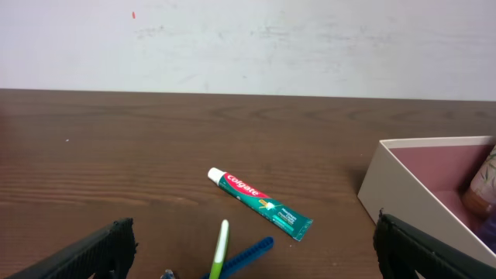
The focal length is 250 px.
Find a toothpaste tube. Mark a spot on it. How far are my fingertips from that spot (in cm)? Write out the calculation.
Where the fingertips would meet: at (247, 229), depth ≈ 9.5 cm
Toothpaste tube: at (281, 215), depth ≈ 28.9 cm
Ahead = object depth − fingertip depth = 28.9 − 9.5 = 19.4 cm
Right of the fingertips ≈ 3.8 cm
Down from the fingertips ≈ 5.3 cm
Distance = √(ahead² + right² + down²) = √(19.4² + 3.8² + 5.3²) = 20.5 cm
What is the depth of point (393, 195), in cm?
26.2
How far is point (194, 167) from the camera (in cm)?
37.4
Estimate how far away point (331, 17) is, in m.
0.524
